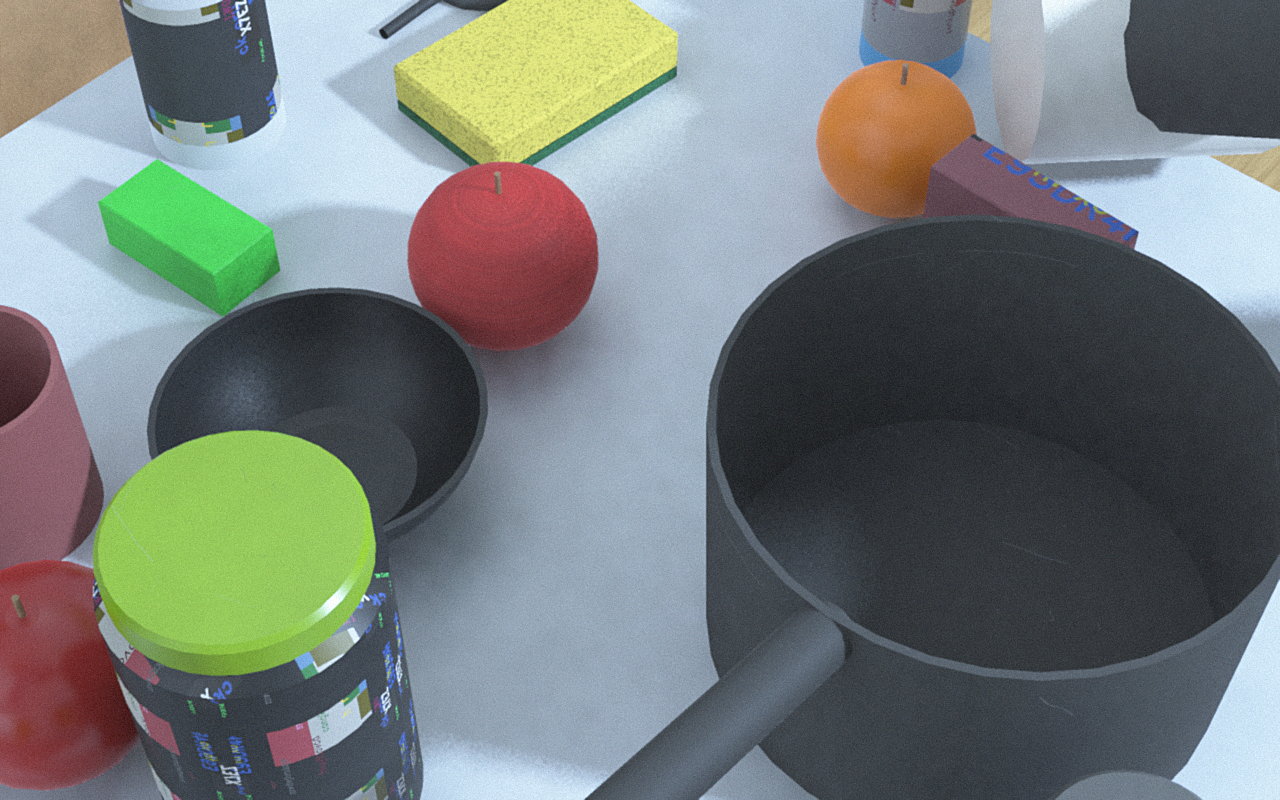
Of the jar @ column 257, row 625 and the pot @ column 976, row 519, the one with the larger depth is the pot.
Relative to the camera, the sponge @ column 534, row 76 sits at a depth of 92 cm.
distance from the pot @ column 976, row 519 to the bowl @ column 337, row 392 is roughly 26 cm
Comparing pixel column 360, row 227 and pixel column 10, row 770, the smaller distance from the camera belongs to pixel column 10, row 770.
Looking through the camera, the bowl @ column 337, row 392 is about 82 cm away.
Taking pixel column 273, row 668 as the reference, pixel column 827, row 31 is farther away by 40 cm.
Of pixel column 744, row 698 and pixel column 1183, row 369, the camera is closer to pixel column 744, row 698.
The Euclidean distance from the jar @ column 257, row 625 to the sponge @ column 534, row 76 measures 41 cm.
